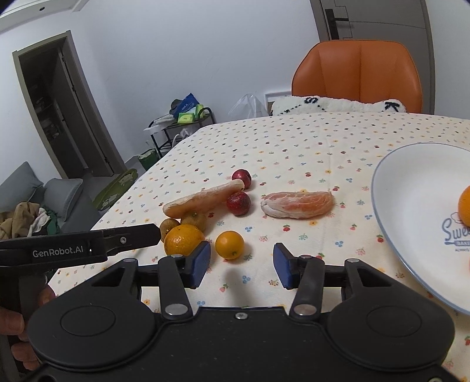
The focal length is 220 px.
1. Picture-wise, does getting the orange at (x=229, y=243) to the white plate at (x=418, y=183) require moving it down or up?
up
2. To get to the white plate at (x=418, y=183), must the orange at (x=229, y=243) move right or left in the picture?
right
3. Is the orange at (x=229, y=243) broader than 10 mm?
yes
